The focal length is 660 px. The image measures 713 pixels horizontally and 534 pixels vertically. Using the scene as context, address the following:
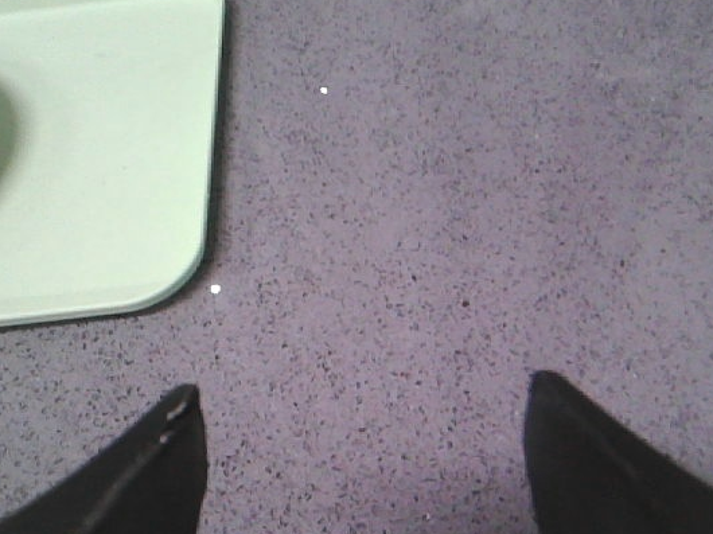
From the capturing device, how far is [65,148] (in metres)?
0.38

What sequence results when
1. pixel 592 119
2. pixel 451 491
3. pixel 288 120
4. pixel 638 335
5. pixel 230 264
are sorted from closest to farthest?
pixel 451 491 < pixel 638 335 < pixel 230 264 < pixel 592 119 < pixel 288 120

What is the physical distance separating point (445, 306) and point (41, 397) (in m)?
0.18

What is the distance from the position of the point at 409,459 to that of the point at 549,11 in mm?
293

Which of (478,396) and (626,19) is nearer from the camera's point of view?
(478,396)

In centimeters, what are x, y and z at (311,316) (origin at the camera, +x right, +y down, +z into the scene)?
(-2.0, 2.3, 30.1)

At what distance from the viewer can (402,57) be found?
1.306 ft

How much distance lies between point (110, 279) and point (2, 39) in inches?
9.24

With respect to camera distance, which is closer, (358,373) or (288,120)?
(358,373)

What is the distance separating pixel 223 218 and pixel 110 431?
0.12 metres

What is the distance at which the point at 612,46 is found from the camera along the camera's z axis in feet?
1.26

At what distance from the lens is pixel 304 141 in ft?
1.20

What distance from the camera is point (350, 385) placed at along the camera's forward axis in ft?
0.92

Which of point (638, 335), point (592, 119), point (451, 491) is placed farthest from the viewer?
point (592, 119)

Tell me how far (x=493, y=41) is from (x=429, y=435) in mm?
248

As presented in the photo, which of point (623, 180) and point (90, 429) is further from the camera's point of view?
point (623, 180)

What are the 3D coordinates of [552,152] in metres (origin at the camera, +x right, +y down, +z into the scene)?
(0.101, -0.059, 0.342)

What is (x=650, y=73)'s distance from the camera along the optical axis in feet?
1.20

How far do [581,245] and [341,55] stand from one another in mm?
192

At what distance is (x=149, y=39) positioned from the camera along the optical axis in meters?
0.43

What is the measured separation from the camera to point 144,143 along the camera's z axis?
1.231 ft

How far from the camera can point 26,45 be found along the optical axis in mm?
441

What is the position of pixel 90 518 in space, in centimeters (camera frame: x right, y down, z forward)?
(-2.9, 2.8, 7.5)
